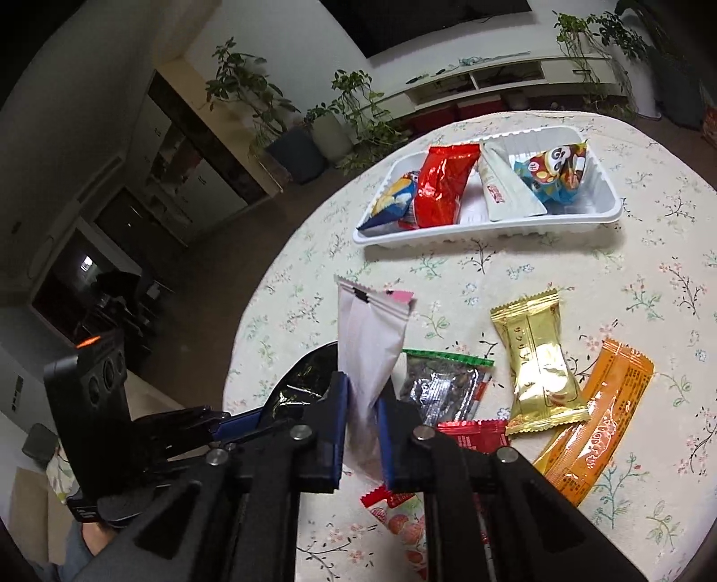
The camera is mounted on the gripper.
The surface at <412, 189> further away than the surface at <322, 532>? yes
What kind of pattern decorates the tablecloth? Small flowers and leafy sprigs
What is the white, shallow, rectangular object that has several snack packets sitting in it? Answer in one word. Tray
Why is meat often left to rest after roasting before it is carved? Resting helps the meat keep its juices when it is cut.
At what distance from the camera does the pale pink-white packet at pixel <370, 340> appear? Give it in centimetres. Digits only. 11.2
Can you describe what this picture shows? A black gripper holds a pale packet above a table scattered with colourful snack packets, with more packets in a white container and a living space with potted plants behind.
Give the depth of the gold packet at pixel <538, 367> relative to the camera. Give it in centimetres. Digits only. 12.8
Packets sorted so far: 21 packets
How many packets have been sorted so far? So far, 21 packets have been sorted.
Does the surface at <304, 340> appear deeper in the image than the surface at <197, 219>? no
